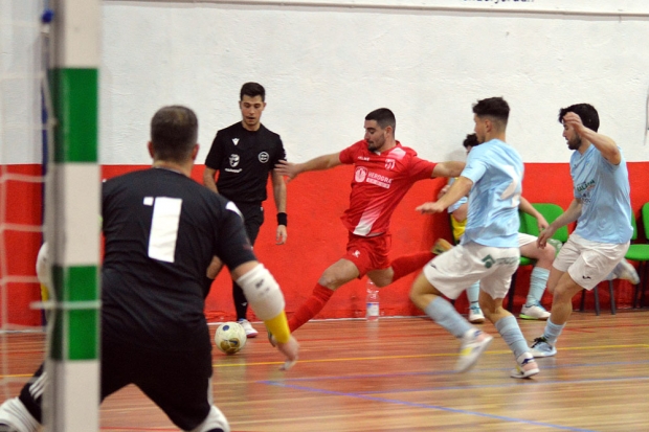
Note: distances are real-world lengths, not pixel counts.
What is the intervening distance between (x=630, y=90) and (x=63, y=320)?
1519 centimetres

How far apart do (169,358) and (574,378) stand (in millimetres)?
6008

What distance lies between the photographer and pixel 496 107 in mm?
11225

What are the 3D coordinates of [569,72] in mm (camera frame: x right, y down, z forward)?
(2748, -1605, 18666)

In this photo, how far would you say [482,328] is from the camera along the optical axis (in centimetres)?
1656

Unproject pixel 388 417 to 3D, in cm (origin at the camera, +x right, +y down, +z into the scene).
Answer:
(35, 110, 911)

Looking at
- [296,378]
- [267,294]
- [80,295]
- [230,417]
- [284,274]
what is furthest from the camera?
[284,274]

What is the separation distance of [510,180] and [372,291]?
6.60 metres

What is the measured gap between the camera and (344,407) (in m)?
9.64

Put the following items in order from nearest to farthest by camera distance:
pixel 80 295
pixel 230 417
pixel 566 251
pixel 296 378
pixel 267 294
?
pixel 80 295, pixel 267 294, pixel 230 417, pixel 296 378, pixel 566 251

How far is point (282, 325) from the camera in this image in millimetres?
6066

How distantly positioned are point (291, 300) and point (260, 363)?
185 inches

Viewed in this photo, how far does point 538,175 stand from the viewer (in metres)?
18.6

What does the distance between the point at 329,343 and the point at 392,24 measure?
439cm

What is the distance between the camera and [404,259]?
44.0ft

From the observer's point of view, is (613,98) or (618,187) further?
(613,98)

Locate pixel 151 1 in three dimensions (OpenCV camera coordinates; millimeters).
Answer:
(-1681, -2082, 16177)

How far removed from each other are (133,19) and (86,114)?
1179 centimetres

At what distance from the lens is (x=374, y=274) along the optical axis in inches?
513

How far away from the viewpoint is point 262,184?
14.6 m

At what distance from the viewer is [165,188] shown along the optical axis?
607 centimetres

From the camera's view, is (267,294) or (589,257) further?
(589,257)

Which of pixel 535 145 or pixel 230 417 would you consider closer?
pixel 230 417
